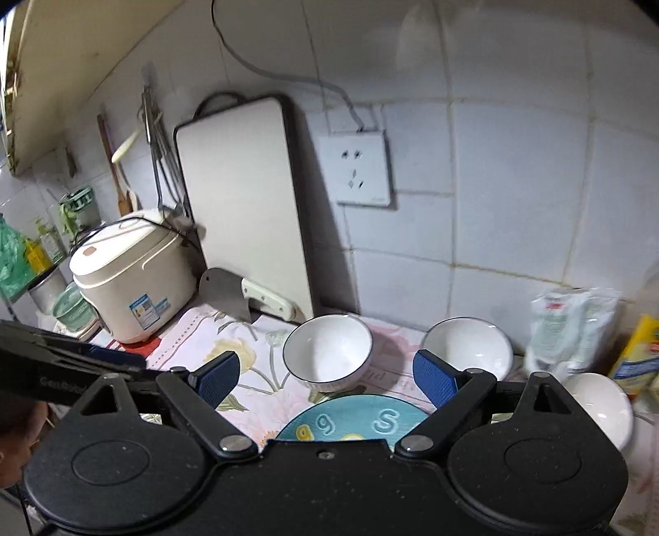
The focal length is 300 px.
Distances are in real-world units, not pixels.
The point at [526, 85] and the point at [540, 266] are 20.5 centimeters apart.
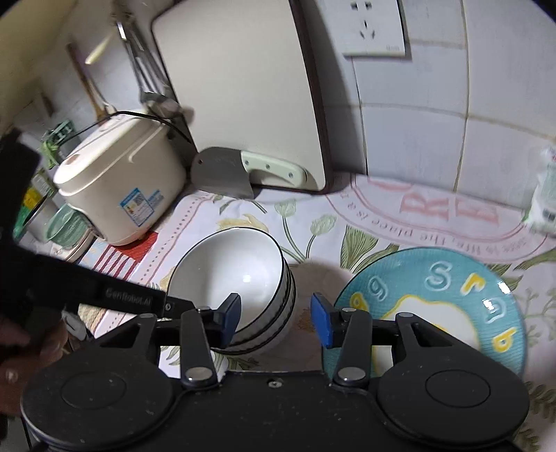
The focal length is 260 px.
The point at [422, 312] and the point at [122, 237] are 50.1 centimeters apart.
